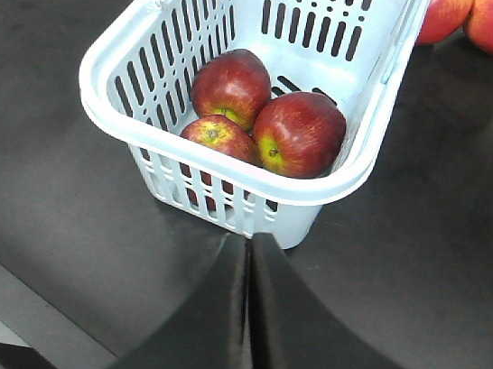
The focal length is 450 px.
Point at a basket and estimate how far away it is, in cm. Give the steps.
Location: (114, 97)
Endpoints: (116, 19), (391, 112)
Apparent size = sqrt((391 - 116)^2 + (112 - 19)^2) = 290 px
Real size ≈ 19.2 cm
Distance from the camera = focal length * real size / apparent size = 450 * 19.2 / 290 = 29.8 cm
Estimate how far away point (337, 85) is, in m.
0.49
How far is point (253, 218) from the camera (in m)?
0.33
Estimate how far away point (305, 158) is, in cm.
35.8
